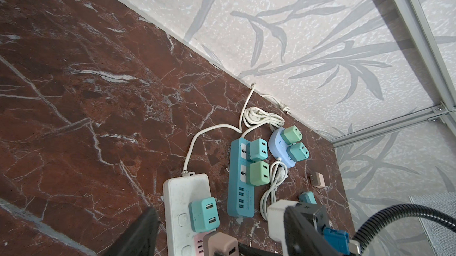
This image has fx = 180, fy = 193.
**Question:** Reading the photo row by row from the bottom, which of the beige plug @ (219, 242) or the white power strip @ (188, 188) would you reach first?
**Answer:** the beige plug

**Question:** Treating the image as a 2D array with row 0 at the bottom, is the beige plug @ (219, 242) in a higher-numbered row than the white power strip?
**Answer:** no

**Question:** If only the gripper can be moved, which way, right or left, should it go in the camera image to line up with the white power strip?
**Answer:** left

